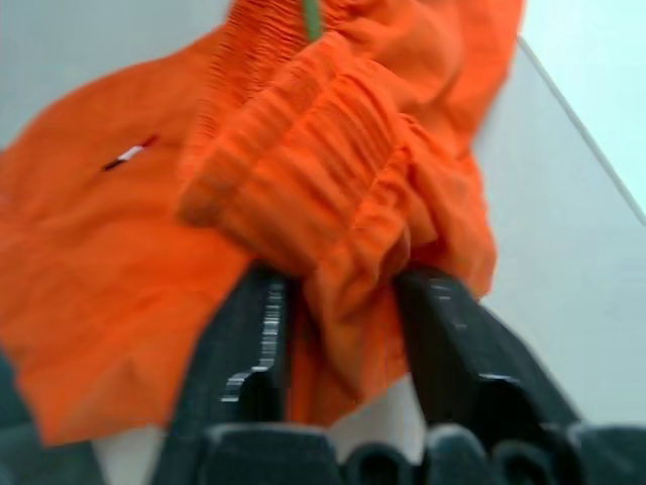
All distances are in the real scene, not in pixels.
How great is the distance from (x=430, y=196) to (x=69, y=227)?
0.191 m

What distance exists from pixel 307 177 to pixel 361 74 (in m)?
0.028

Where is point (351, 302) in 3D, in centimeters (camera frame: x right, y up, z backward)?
(0.6, -1.2, -7.6)

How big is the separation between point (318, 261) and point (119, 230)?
16.5 centimetres

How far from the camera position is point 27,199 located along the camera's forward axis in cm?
20.3

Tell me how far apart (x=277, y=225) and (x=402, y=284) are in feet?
0.088

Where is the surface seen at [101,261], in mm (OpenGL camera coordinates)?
(-107, -10, -196)

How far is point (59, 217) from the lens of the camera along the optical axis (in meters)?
0.202

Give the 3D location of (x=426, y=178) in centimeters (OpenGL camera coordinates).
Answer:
(2.3, 1.3, -8.3)

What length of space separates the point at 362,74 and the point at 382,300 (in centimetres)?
4.7

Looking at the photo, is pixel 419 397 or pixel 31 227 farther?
pixel 31 227

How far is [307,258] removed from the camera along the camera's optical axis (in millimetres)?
73

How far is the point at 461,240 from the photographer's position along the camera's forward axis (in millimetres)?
87

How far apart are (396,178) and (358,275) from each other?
2.1 cm

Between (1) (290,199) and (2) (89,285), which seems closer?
(1) (290,199)

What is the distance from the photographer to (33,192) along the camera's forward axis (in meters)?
0.204

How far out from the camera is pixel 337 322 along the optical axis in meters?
0.075

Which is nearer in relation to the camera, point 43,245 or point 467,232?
point 467,232

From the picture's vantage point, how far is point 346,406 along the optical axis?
0.093 meters

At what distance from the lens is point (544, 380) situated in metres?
0.062

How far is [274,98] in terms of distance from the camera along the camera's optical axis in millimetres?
73
